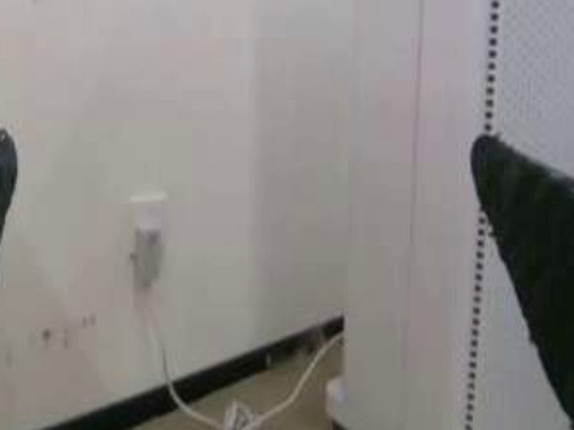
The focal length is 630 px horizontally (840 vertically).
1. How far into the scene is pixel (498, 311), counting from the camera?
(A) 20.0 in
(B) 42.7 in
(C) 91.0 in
(B) 42.7 in
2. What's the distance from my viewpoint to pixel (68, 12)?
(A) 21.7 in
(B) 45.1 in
(B) 45.1 in
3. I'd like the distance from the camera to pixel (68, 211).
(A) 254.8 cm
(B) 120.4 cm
(B) 120.4 cm
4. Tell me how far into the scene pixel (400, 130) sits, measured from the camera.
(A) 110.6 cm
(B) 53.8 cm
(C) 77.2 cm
(A) 110.6 cm
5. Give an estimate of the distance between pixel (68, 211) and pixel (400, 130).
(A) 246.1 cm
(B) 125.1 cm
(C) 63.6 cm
(C) 63.6 cm
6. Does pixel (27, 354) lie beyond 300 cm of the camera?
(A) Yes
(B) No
(B) No
